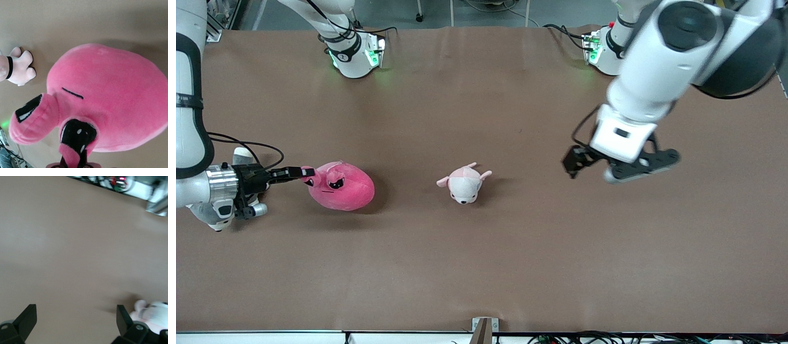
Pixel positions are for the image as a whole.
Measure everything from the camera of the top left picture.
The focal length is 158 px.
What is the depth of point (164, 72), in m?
0.301
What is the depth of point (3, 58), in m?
0.460
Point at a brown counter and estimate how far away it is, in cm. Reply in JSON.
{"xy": [76, 24], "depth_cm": 36.8}
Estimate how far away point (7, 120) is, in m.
0.958
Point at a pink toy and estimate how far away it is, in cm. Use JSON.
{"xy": [113, 97], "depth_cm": 16.8}
